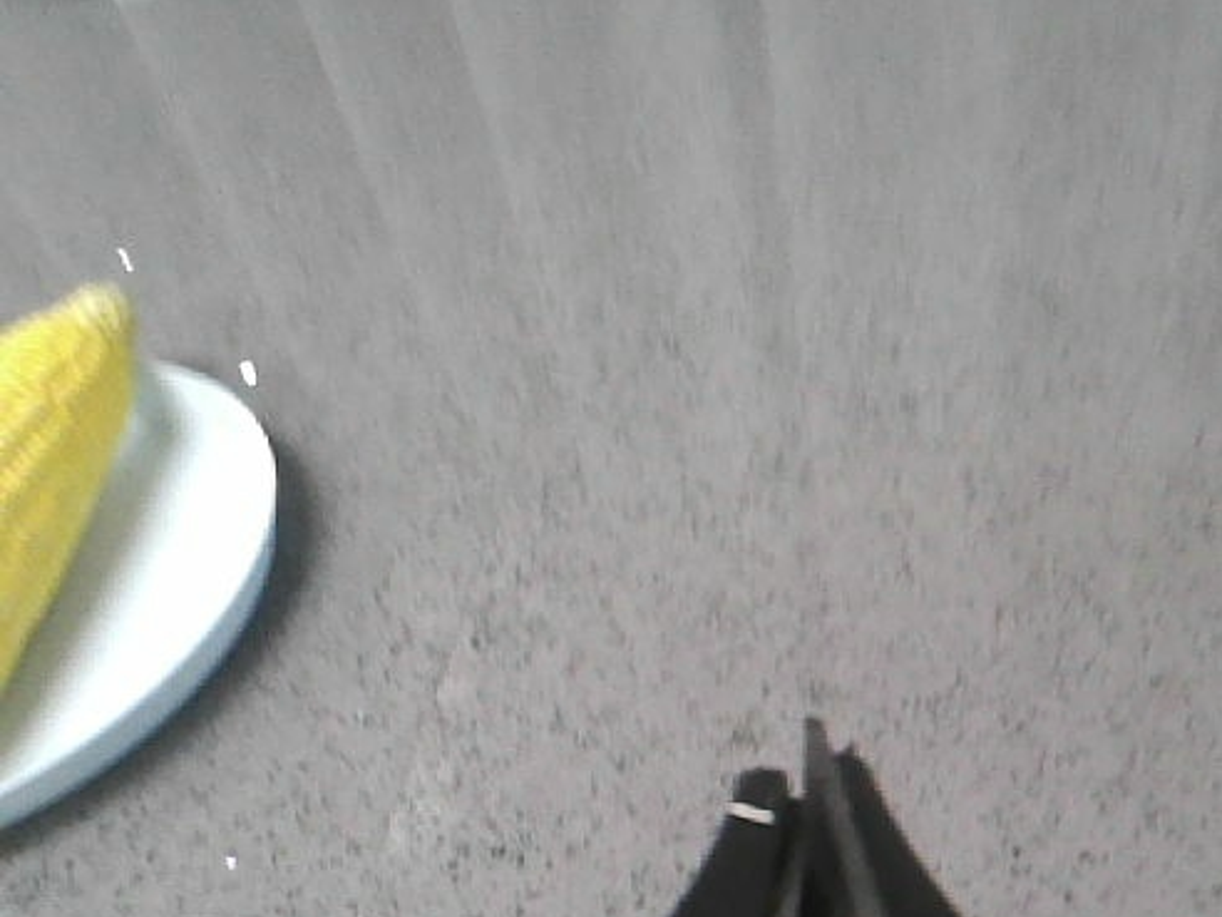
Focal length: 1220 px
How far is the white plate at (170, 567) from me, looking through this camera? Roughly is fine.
14 inches.

